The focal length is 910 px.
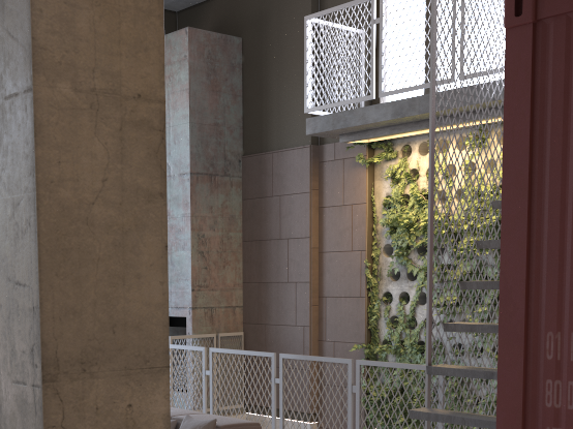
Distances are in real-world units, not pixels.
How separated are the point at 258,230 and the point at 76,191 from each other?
801 centimetres

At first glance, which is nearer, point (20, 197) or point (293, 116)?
point (20, 197)

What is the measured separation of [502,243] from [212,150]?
247 inches

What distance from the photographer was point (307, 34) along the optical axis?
31.3ft

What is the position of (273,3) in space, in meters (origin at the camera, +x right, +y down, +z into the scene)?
(-0.17, -2.38, 11.03)

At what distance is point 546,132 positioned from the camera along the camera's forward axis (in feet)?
16.5

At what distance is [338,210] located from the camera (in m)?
10.3

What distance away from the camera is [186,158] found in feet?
35.4

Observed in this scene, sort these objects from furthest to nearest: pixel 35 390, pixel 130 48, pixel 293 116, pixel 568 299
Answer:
pixel 293 116
pixel 568 299
pixel 130 48
pixel 35 390

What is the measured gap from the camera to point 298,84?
10676mm

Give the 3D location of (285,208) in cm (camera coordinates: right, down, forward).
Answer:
(-1, -6, 1070)

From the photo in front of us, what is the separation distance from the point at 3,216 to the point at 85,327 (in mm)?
479

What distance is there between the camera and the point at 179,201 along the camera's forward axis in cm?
1087

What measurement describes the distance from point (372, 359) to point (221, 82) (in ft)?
12.4

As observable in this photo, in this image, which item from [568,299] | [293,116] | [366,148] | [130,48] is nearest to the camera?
[130,48]

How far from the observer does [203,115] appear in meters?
10.9

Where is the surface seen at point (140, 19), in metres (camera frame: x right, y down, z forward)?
(-0.51, -0.67, 3.27)

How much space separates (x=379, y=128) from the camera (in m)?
9.13

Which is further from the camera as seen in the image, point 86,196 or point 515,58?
point 515,58

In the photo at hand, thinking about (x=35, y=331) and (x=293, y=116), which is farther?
(x=293, y=116)

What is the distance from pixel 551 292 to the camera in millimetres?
4914

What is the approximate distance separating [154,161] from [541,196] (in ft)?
8.24

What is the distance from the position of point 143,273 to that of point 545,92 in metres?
2.73
